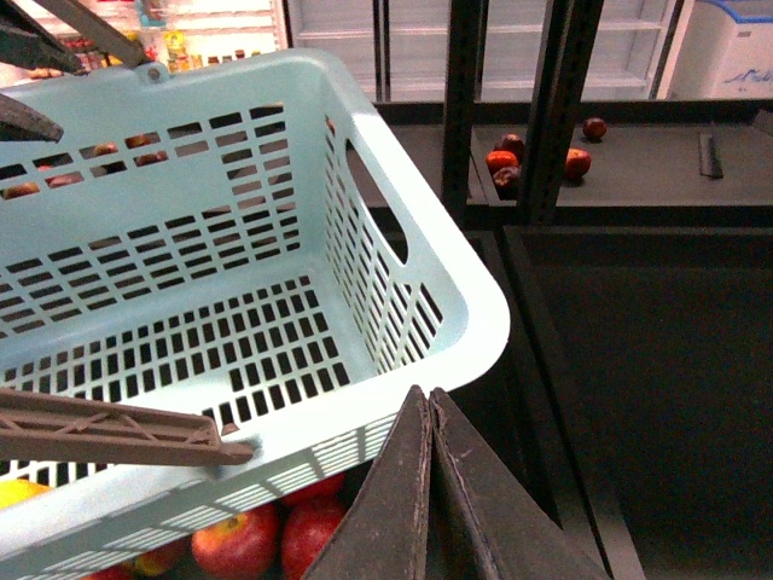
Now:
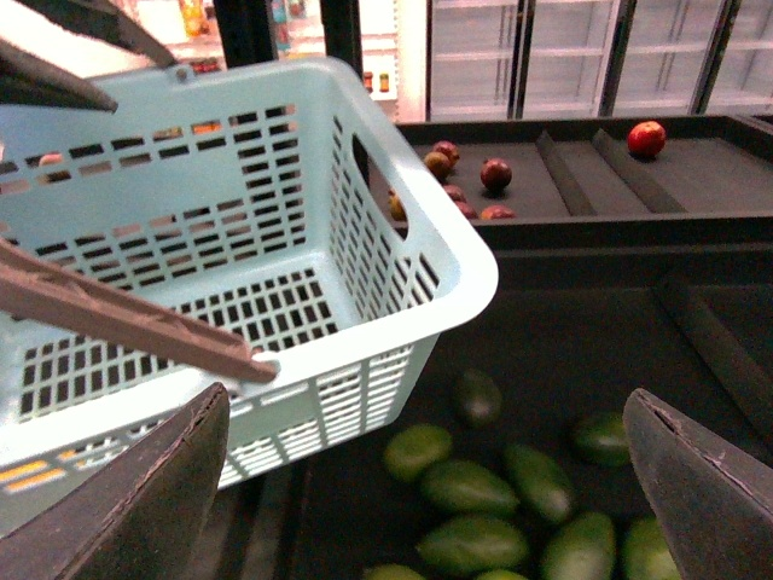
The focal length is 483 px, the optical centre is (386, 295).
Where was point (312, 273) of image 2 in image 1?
[307, 281]
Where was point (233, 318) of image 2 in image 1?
[224, 332]
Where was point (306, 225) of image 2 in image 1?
[299, 230]
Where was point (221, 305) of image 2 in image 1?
[211, 317]
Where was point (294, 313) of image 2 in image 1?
[288, 326]
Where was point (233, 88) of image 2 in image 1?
[213, 87]
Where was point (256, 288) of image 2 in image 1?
[248, 298]
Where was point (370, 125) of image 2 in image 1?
[361, 126]
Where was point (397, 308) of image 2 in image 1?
[397, 335]
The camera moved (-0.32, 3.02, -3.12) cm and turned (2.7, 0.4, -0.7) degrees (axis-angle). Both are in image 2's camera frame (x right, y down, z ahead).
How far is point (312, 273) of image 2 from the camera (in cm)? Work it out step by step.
Same point in image 1: (307, 281)
Lens distortion: small
Corrected for the turn = (307, 281) rotated by (-2.7, -0.4, 0.7) degrees = (304, 303)
Disparity in y = 303 - 273 = 30 px
Pixels from centre = 303 - 295 = 8 px
Depth = (focal length · move down - pixels from centre · move ahead) / disparity = (483 · 3.02 - 8 · (-3.12)) / 30 = (1458.66 - (-24.96)) / 30 = 1483.62 / 30 = 49.5 cm
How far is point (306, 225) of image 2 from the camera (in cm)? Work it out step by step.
Same point in image 1: (299, 230)
Lens distortion: small
Corrected for the turn = (299, 230) rotated by (-2.7, -0.4, 0.7) degrees = (297, 252)
Disparity in y = 252 - 225 = 27 px
Pixels from centre = 252 - 295 = -43 px
Depth = (focal length · move down - pixels from centre · move ahead) / disparity = (483 · 3.02 - (-43) · (-3.12)) / 27 = (1458.66 - 134.16) / 27 = 1324.5 / 27 = 49.1 cm
